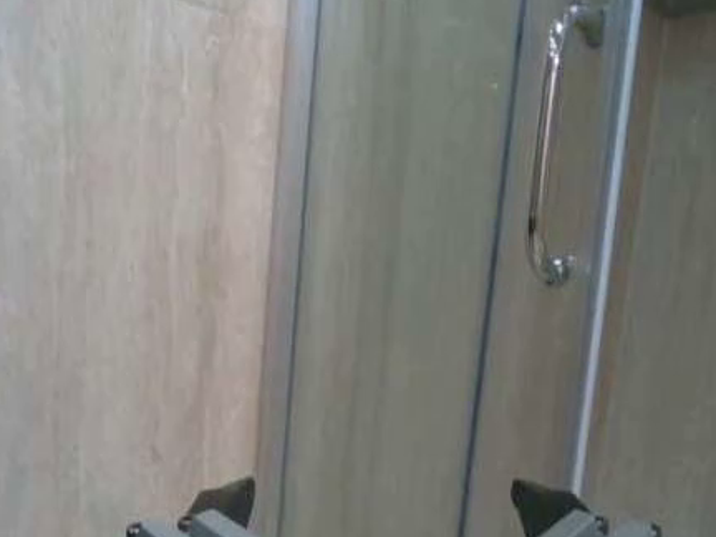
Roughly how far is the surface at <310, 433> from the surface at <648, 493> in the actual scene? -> 0.834 metres
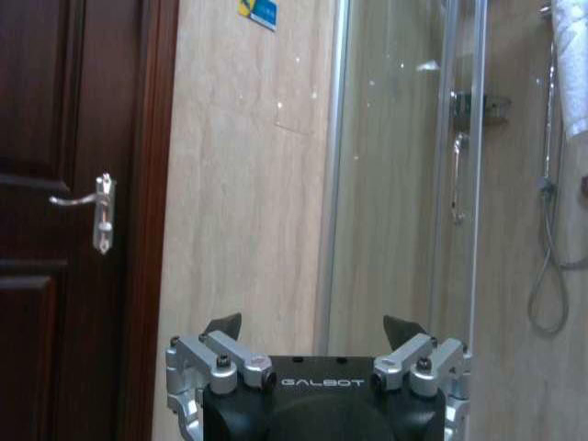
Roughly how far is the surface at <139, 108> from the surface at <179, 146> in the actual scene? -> 0.111 metres
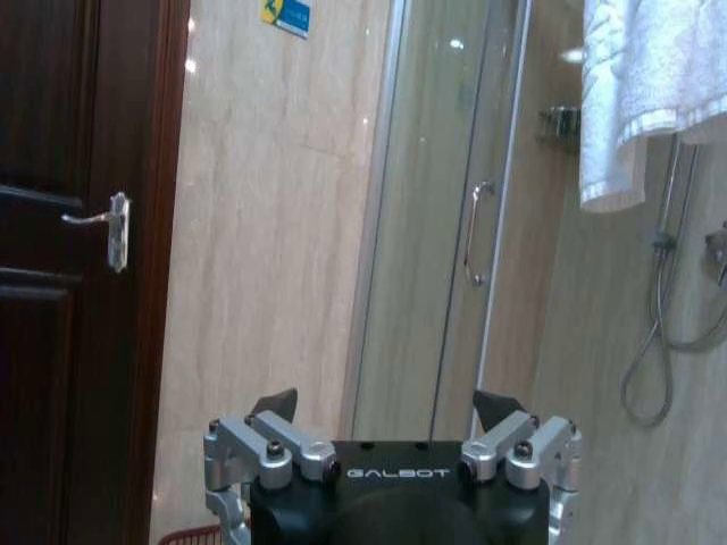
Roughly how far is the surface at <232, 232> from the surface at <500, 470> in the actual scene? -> 0.917 metres
